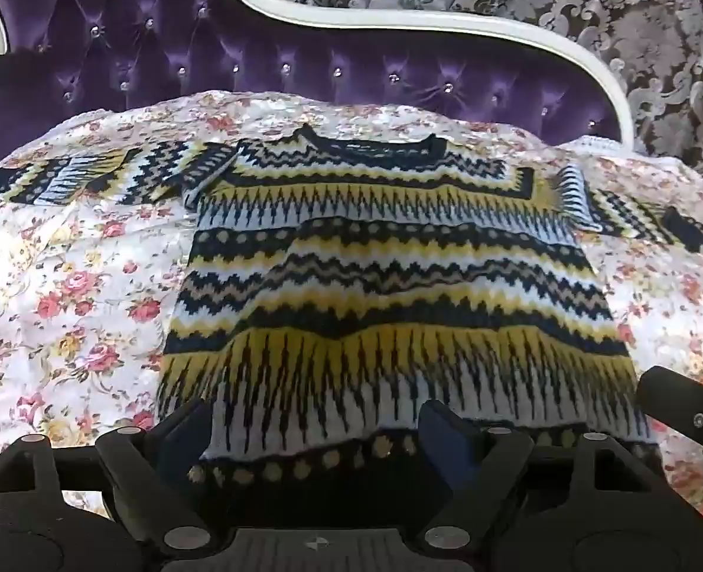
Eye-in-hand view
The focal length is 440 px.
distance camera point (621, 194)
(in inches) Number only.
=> 22
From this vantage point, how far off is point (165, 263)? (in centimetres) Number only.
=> 33
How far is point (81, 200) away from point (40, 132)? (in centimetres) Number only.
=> 36
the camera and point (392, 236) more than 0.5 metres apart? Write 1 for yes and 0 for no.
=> 0
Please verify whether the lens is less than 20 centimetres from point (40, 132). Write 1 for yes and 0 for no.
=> 0
